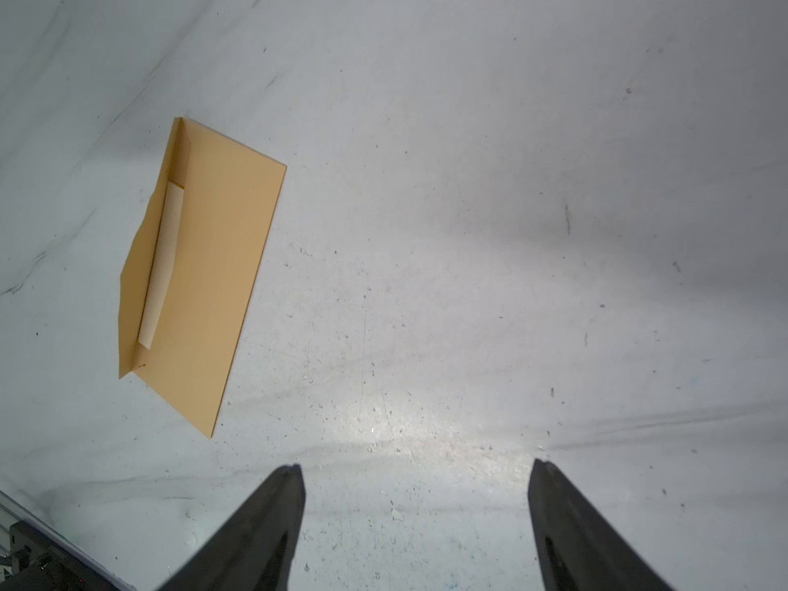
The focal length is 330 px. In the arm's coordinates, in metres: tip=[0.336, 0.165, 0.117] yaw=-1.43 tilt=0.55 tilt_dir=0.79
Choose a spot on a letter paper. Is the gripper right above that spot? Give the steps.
Letter paper: pixel (162, 266)
Going straight down, the gripper lands at: (478, 383)
Error right in the image ≈ -0.267 m
Error up in the image ≈ 0.065 m
Image right, in the arm's axes = (cos(yaw), sin(yaw)) = (cos(-1.43), sin(-1.43)) = (0.140, -0.990)
Image up, in the arm's axes = (-sin(yaw), cos(yaw)) = (0.990, 0.140)
Move = error right × image right + error up × image up = -0.267 × (0.140, -0.990) + 0.065 × (0.990, 0.140) = (0.027, 0.273) m
Goal = tip + move = (0.336, 0.165) + (0.027, 0.273) = (0.363, 0.438) m
Distance to move = √(0.027² + 0.273²) = 0.274 m
Lined up (within 0.02 m)? 0.274 ≥ 0.02, so no
